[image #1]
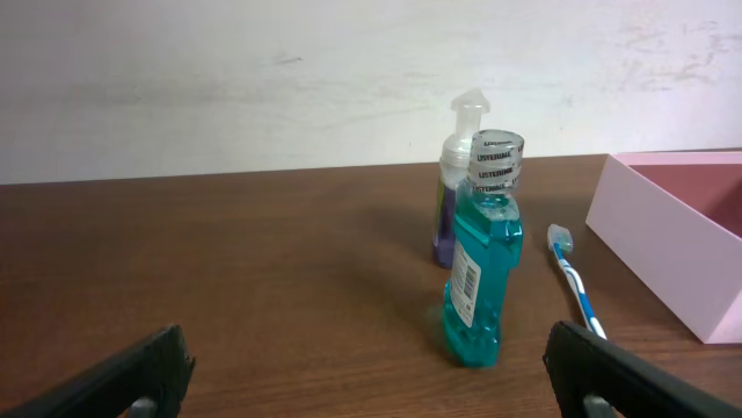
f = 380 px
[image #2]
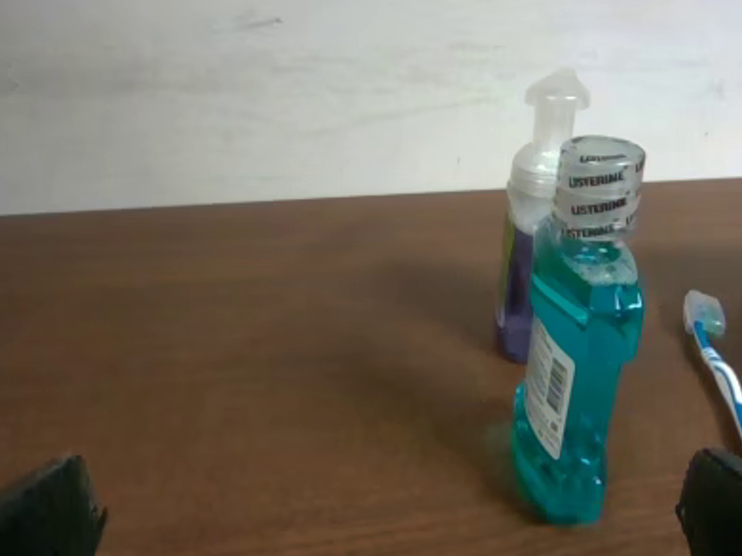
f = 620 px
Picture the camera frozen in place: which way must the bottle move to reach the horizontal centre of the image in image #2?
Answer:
Left
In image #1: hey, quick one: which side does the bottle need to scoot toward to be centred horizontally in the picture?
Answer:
Left
